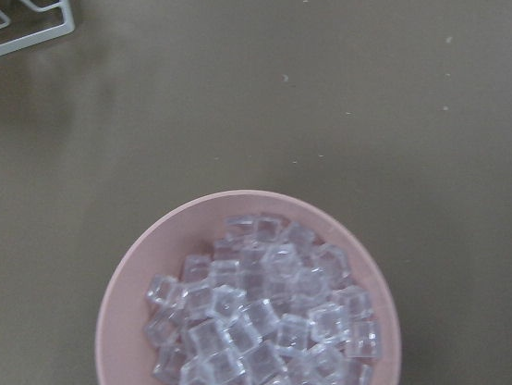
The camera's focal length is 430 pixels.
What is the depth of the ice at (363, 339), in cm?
31.1
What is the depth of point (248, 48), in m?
0.431
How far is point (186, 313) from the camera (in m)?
0.327
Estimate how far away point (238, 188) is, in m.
0.402
